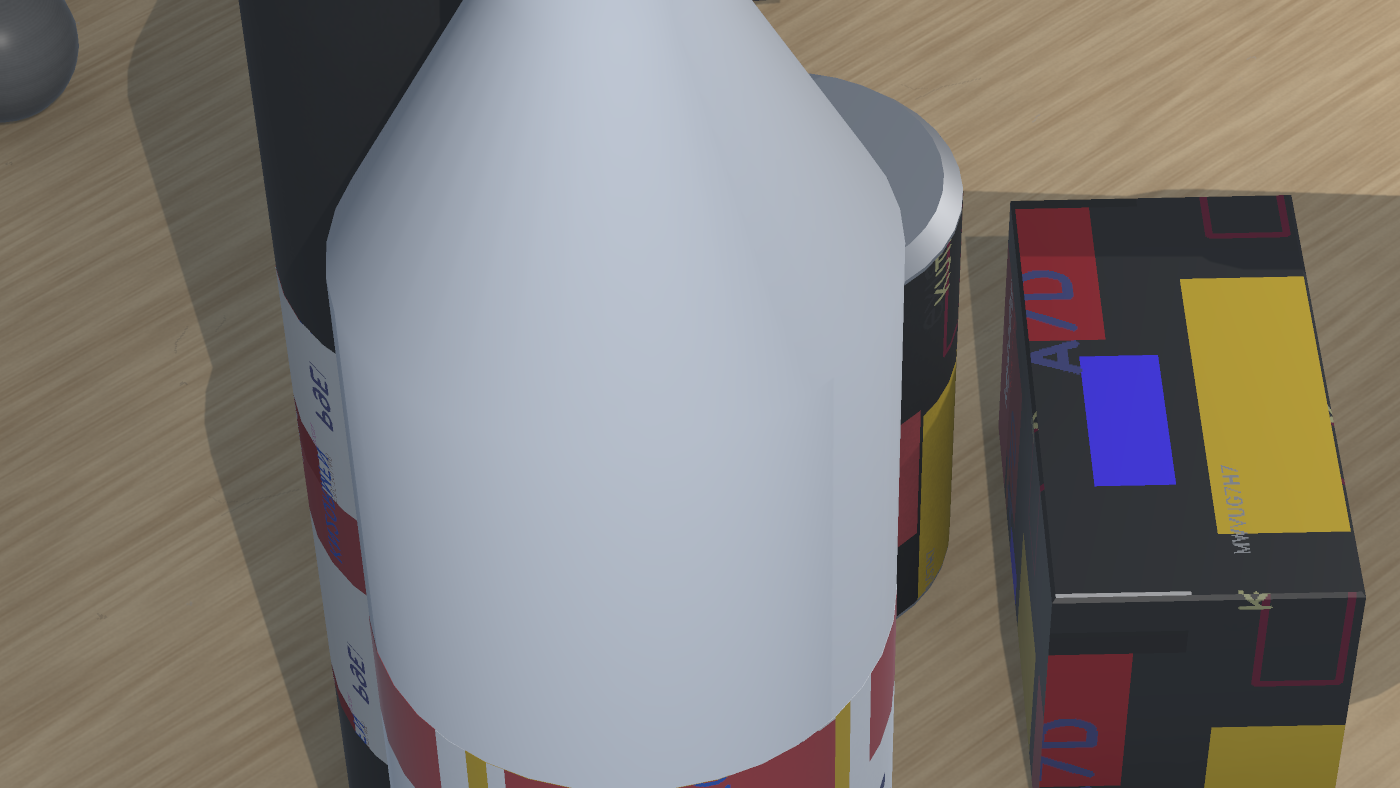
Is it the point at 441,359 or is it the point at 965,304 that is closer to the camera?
the point at 441,359

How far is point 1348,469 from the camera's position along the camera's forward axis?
836 millimetres

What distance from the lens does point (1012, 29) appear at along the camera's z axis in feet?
3.121

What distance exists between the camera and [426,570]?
1.824 feet

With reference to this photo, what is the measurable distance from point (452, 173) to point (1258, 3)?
0.480 m

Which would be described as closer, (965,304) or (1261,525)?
(1261,525)

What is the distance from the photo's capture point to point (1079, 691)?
0.732 metres

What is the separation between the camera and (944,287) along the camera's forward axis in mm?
745

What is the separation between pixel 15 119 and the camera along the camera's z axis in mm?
923

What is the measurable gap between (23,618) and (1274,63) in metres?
0.353

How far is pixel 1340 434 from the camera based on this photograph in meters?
0.844

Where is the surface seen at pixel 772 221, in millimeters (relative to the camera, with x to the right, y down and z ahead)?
(10, -25, 520)

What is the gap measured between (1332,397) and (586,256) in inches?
14.90

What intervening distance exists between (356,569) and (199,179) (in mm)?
250

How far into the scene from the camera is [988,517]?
2.716 feet

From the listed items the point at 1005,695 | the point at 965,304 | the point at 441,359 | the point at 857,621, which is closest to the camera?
the point at 441,359

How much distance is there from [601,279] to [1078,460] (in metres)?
0.246

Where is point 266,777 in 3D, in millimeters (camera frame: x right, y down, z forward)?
(-93, 82, 778)

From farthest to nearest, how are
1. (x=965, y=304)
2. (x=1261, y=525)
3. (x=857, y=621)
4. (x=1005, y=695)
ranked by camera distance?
(x=965, y=304), (x=1005, y=695), (x=1261, y=525), (x=857, y=621)

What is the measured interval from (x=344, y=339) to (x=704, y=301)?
0.195 ft

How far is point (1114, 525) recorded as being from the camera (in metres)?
0.727

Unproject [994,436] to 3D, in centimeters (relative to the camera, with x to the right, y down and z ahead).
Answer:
(6.9, 1.0, 84.6)

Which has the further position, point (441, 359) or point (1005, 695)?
point (1005, 695)
